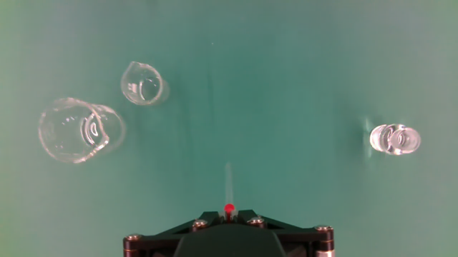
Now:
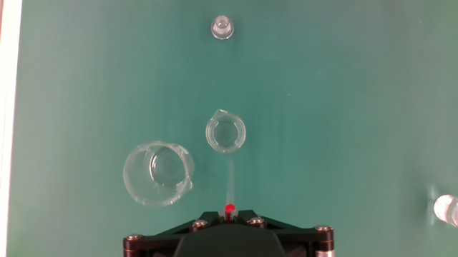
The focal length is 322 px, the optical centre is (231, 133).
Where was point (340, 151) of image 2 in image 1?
[269, 93]
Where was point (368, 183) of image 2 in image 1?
[301, 122]
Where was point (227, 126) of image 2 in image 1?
[152, 80]
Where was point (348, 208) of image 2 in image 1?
[283, 149]
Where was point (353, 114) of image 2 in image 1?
[279, 54]
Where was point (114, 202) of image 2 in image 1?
[49, 169]
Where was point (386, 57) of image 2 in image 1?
out of view
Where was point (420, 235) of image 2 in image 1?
[358, 168]
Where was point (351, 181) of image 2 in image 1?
[283, 122]
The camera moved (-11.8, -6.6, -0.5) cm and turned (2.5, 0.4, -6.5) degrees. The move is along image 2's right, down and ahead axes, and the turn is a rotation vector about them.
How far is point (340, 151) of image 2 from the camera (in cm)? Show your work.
In image 1: (269, 93)
Lens distortion: small
With the camera's turn undone = (269, 93) rotated by (-2.5, -0.4, 6.5) degrees = (270, 112)
Disparity in x = 270 - 340 = -70 px
Pixels from centre = 270 - 231 = 39 px
Depth = (focal length * move right - pixels from centre * move ahead) / disparity = (322 * (-11.8) - 39 * (-0.5)) / (-70) = (-3799.6 - (-19.5)) / (-70) = -3780.1 / (-70) = 54.0 cm
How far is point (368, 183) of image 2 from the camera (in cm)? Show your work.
In image 1: (301, 122)
Lens distortion: small
With the camera's turn undone = (301, 122) rotated by (-2.5, -0.4, 6.5) degrees = (299, 144)
Disparity in x = 299 - 368 = -69 px
Pixels from centre = 299 - 231 = 68 px
Depth = (focal length * move right - pixels from centre * move ahead) / disparity = (322 * (-11.8) - 68 * (-0.5)) / (-69) = (-3799.6 - (-34)) / (-69) = -3765.6 / (-69) = 54.6 cm
